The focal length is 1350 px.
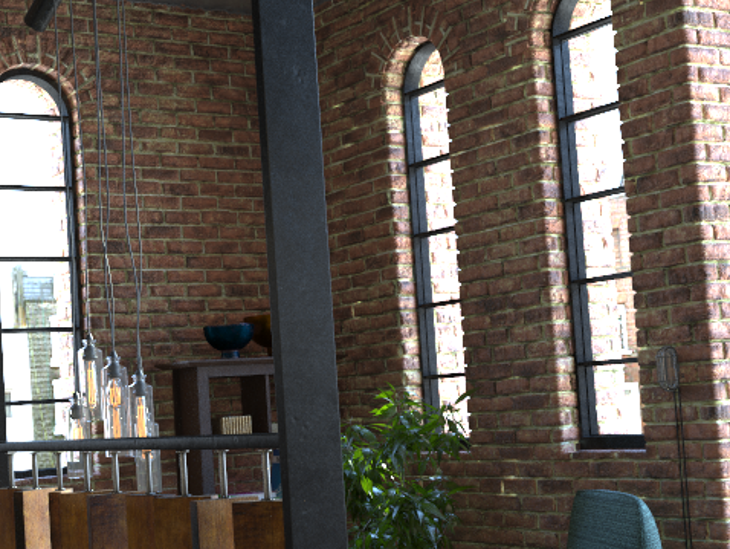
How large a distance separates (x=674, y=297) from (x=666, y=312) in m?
0.06

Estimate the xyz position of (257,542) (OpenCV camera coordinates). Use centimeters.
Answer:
(-9, 22, 107)

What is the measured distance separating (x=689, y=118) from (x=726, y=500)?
126 cm

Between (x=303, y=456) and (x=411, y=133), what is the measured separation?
16.6ft

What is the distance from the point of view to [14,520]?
146 cm

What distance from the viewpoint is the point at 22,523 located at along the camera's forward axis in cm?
145

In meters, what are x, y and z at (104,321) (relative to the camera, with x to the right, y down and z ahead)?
(-1.14, 0.21, 5.80)

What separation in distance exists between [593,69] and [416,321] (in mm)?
1385

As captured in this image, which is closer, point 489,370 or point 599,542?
point 599,542

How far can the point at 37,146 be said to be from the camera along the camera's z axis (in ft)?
19.2

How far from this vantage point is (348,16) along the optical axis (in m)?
6.17

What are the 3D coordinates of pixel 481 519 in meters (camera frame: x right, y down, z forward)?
(0.47, 0.98, 5.42)

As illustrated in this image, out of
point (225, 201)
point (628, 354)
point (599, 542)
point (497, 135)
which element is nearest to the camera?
point (599, 542)

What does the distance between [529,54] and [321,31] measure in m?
1.43

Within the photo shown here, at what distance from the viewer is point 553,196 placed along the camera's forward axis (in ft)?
17.0

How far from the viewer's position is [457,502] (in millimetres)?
5230

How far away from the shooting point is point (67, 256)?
586cm

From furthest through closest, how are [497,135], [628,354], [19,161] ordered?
[19,161], [497,135], [628,354]

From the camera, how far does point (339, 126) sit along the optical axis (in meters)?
6.23

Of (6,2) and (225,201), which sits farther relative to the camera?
(225,201)

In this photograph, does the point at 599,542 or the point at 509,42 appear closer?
the point at 599,542

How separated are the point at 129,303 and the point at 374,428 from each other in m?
1.23

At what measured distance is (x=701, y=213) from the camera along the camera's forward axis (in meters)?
4.57
